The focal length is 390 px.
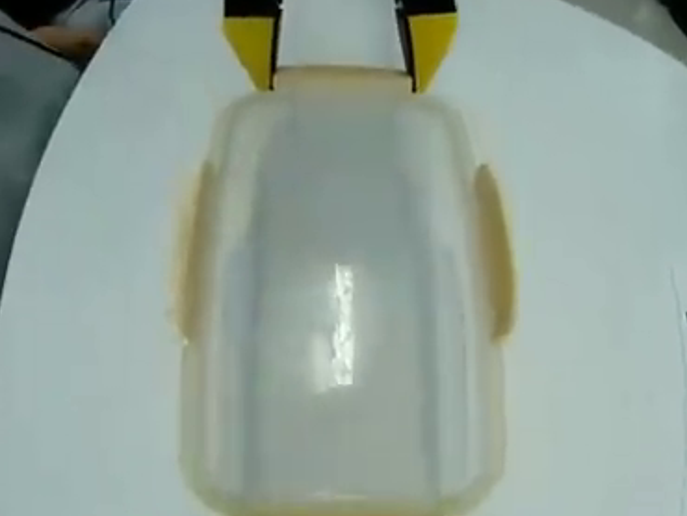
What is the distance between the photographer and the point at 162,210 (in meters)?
0.25

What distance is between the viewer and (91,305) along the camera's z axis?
0.733 ft

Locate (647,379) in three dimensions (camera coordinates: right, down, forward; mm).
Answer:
(241, 81, 228)

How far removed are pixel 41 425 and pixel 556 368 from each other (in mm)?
355

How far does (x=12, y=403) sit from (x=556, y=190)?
448 mm

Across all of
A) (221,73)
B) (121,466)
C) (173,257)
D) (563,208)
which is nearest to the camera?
(121,466)

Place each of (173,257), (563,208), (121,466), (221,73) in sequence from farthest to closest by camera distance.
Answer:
(221,73) > (563,208) > (173,257) > (121,466)

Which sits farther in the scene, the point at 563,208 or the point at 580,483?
the point at 563,208

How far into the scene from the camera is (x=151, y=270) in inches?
9.25

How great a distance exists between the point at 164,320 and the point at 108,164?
14.7 centimetres

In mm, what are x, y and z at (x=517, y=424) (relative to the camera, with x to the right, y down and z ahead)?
(111, 100, 211)

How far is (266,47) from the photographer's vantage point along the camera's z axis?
152 mm

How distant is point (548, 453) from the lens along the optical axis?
0.671 ft

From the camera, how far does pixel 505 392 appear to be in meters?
0.22

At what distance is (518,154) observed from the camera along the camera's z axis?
0.29 meters

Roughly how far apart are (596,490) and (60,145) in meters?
0.52

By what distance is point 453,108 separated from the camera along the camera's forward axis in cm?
30.4

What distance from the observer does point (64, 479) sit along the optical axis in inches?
6.94

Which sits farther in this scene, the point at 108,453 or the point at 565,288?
the point at 565,288

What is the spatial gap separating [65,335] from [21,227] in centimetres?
11.8

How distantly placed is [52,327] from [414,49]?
0.904 ft

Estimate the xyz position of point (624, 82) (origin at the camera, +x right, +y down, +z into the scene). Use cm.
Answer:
(35.5, -25.0, 37.3)

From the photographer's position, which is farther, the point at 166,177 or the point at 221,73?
the point at 221,73
